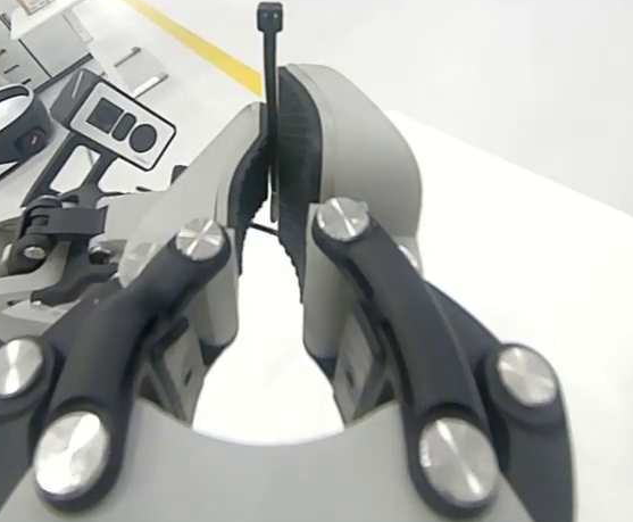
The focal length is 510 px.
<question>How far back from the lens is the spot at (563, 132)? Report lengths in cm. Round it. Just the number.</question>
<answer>139</answer>
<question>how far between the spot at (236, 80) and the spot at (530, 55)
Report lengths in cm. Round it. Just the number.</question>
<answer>128</answer>
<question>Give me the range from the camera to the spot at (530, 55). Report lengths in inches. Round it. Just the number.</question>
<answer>63</answer>
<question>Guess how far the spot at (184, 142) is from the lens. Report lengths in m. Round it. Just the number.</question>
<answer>2.10</answer>
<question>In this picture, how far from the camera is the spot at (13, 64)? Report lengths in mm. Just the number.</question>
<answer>3068</answer>
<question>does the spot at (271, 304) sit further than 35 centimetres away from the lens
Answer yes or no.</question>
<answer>Yes</answer>
